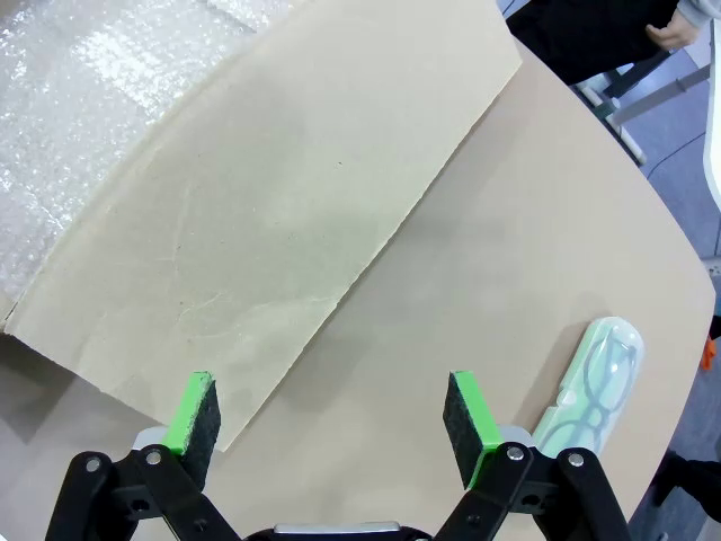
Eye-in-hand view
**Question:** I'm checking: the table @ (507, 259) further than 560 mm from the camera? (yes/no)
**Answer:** No

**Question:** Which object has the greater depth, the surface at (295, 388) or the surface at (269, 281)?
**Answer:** Looks like the surface at (295, 388).

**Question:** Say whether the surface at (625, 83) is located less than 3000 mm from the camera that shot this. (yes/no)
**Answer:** Yes

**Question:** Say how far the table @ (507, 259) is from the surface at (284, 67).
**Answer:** Around 201 mm, point to point.

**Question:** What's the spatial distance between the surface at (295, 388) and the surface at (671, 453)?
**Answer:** Close to 2210 mm.

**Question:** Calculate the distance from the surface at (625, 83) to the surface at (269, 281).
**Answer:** About 2033 mm.

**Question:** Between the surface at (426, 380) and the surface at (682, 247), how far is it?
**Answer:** 339 mm

